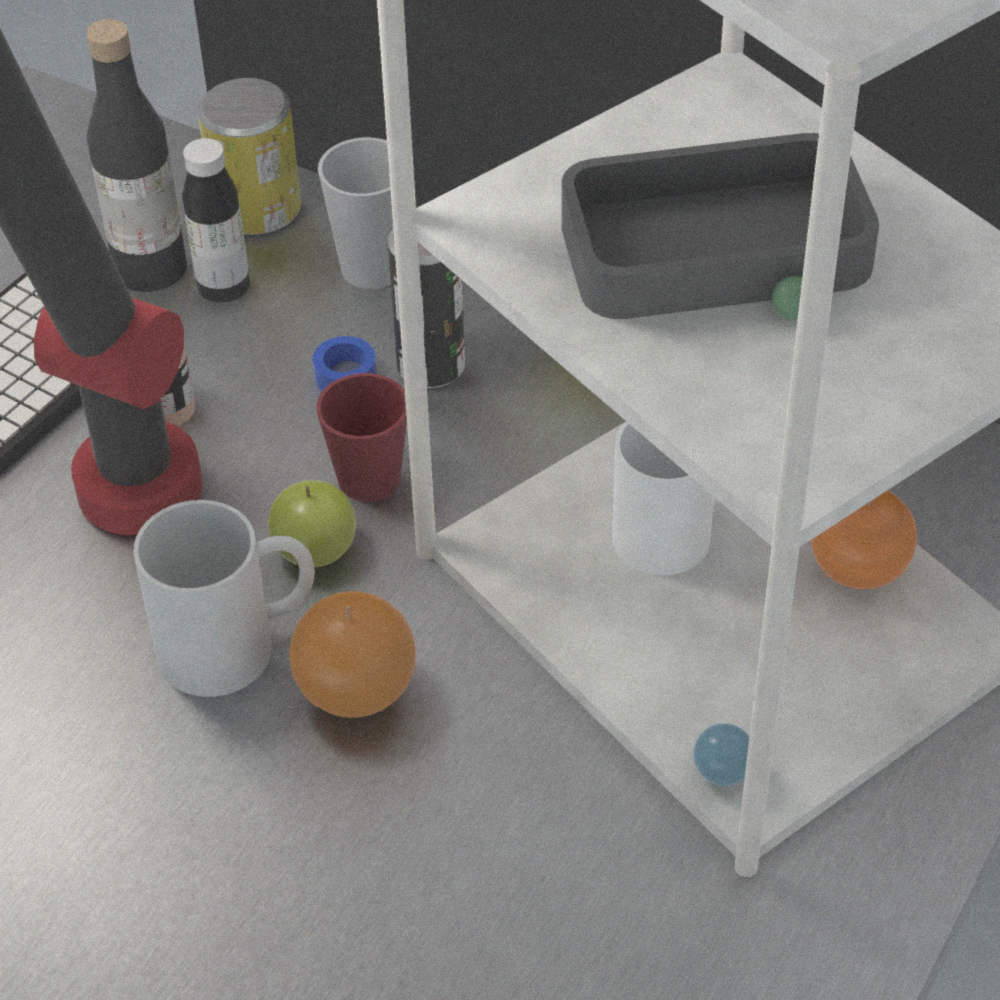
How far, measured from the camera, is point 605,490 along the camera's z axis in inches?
61.60

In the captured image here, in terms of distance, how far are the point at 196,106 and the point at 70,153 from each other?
52.40 inches

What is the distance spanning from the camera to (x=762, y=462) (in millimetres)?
1169

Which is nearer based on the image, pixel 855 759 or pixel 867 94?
pixel 855 759

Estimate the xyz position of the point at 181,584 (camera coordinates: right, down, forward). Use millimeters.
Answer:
(-219, 58, 1482)

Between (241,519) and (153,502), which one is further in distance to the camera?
(153,502)

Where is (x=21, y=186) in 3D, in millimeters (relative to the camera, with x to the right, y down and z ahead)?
(-285, -187, 1285)

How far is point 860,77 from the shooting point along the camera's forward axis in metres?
0.908

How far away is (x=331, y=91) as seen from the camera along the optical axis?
7.044 ft

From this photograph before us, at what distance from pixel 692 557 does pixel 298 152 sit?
0.901m

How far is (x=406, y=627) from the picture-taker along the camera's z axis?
1.425m

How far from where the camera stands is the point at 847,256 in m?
1.239

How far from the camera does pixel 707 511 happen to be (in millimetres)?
1483

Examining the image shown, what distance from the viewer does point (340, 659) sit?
139.4 cm

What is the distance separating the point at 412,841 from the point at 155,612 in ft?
0.739

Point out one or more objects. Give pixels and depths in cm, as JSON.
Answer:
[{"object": "cup", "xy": [364, 416], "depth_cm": 158.2}]

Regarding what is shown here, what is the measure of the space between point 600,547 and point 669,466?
7.5 cm

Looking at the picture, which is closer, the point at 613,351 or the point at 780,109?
the point at 613,351
